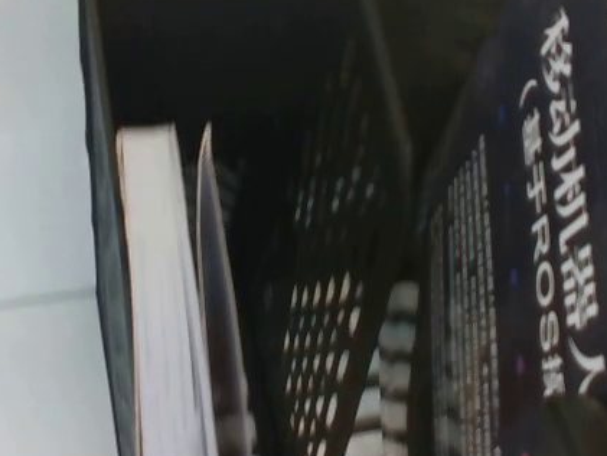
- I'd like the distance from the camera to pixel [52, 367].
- Approximately 486 mm.
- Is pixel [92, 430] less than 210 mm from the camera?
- No.
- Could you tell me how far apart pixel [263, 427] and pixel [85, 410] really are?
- Approximately 98 mm.
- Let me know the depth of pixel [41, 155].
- Approximately 541 mm.
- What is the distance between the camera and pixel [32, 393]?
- Approximately 478 mm.
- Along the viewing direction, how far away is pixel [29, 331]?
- Approximately 493 mm.
